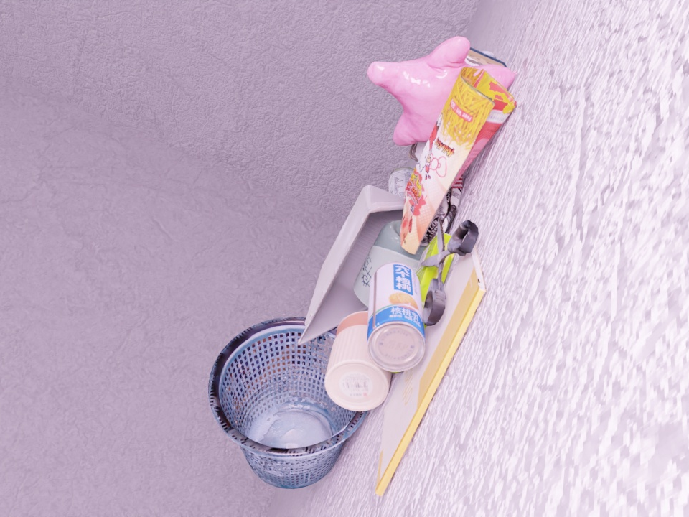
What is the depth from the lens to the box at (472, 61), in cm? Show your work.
Edge pixels: (500, 60), (408, 156)
Actual size across the line of sight ≈ 18.9 cm
Size in the image = sqrt((500 - 408)^2 + (156 - 60)^2) = 133 px
Focal length ≈ 660 px
Depth = focal length * actual size / size in the image = 660 * 18.9 / 133 = 93.8 cm
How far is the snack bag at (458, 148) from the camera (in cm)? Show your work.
Edge pixels: (505, 88), (400, 243)
Actual size across the line of sight ≈ 22.2 cm
Size in the image = sqrt((505 - 400)^2 + (243 - 88)^2) = 187 px
Depth = focal length * actual size / size in the image = 660 * 22.2 / 187 = 78.4 cm
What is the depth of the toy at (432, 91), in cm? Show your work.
Edge pixels: (396, 124), (516, 75)
Actual size across the line of sight ≈ 16.5 cm
Size in the image = sqrt((516 - 396)^2 + (124 - 75)^2) = 130 px
Depth = focal length * actual size / size in the image = 660 * 16.5 / 130 = 83.8 cm
